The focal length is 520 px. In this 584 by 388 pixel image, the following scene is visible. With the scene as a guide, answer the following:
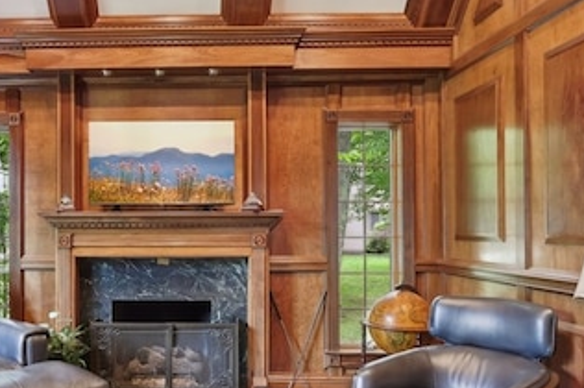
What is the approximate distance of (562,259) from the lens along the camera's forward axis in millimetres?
3362

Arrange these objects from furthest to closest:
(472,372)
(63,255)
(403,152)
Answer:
(403,152), (63,255), (472,372)

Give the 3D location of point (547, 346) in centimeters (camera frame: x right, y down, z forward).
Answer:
(130, 82, 306)

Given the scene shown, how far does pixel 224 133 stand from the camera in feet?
14.6

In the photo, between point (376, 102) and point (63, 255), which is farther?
point (376, 102)

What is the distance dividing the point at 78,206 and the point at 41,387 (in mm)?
1873

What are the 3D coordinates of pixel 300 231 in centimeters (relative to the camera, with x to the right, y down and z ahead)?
(3, 34, 459)

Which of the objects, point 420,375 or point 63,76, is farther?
point 63,76

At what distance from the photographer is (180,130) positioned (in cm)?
437

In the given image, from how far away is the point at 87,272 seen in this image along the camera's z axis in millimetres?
4112

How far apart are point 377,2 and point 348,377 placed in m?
3.10

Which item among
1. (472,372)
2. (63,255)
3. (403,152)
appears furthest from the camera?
(403,152)

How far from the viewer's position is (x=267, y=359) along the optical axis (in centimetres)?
422

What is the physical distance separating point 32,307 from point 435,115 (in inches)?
152

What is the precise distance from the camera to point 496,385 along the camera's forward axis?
3.10 metres

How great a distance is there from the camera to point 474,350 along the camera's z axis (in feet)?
10.9

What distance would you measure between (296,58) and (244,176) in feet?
3.47

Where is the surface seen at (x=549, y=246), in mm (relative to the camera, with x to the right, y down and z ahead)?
(1465, 329, 3469)

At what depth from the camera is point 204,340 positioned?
13.2 ft

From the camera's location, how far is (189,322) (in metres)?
4.19

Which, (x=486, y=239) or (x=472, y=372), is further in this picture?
(x=486, y=239)

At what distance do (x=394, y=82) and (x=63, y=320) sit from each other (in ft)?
11.2

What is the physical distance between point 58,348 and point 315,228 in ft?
7.69
